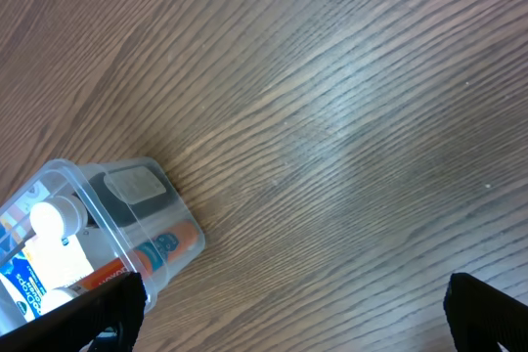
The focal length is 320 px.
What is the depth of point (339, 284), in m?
0.29
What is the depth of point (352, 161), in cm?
26.1
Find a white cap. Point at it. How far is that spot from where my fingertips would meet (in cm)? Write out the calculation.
Where the fingertips would meet: pixel (289, 291), depth ≈ 9.5 cm
White cap: pixel (60, 213), depth ≈ 21.4 cm
Ahead = object depth - fingertip depth = 21.4 - 9.5 = 11.9 cm
Right of the fingertips ≈ -15.7 cm
Down from the fingertips ≈ -0.8 cm
Total distance = sqrt(ahead^2 + right^2 + down^2) = sqrt(11.9^2 + (-15.7)^2 + (-0.8)^2) = 19.7 cm
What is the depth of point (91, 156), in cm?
34.5
